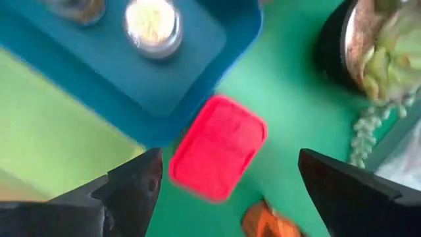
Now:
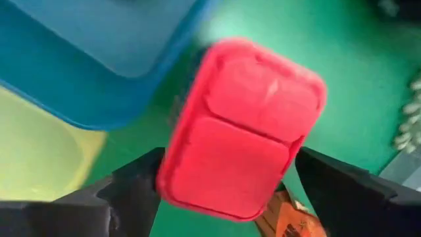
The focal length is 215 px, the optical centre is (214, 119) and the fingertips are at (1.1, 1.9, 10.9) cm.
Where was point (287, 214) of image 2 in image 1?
[264, 218]
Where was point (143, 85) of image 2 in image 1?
[172, 120]
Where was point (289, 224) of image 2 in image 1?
[266, 226]
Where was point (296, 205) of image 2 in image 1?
[272, 210]
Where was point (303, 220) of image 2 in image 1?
[276, 222]
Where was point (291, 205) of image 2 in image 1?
[267, 212]
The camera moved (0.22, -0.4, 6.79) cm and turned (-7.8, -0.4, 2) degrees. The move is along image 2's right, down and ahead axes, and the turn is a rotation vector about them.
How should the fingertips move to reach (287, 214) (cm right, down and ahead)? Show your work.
In image 1: (264, 218)
Lens distortion: small
Without the rotation = (264, 218) rotated by (7.8, 0.4, -2) degrees = (266, 183)
Disparity in y = 183 - 214 = -31 px
Pixels from centre = 183 - 119 = 64 px
Depth = (focal length × move down - pixels from centre × move ahead) / disparity = (215 × (-0.4) - 64 × 6.79) / (-31) = (-86 - 434.56) / (-31) = -520.56 / (-31) = 16.8 cm
Right of the camera = (x - centre x) × depth / focal length = (287 - 214) × 16.8 / 215 = 5.7 cm
Down from the camera = (y - centre y) × depth / focal length = (214 - 119) × 16.8 / 215 = 7.4 cm
Offset = (right, down, depth) - fingertips = (5.7, 7.4, 16.8) - (1.1, 1.9, 10.9) = (4.6, 5.5, 5.9) cm
Between the fingers? no
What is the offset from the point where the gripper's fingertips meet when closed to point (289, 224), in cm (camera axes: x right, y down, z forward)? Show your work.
In image 1: (266, 226)
Lens distortion: small
Without the rotation = (266, 226) rotated by (7.8, 0.4, -2) degrees = (268, 190)
Disparity in y = 190 - 224 = -34 px
Pixels from centre = 190 - 119 = 71 px
Depth = (focal length × move down - pixels from centre × move ahead) / disparity = (215 × (-0.4) - 71 × 6.79) / (-34) = (-86 - 482.09) / (-34) = -568.09 / (-34) = 16.7 cm
Right of the camera = (x - centre x) × depth / focal length = (289 - 214) × 16.7 / 215 = 5.8 cm
Down from the camera = (y - centre y) × depth / focal length = (224 - 119) × 16.7 / 215 = 8.2 cm
Offset = (right, down, depth) - fingertips = (5.8, 8.2, 16.7) - (1.1, 1.9, 10.9) = (4.7, 6.3, 5.8) cm
Between the fingers? no
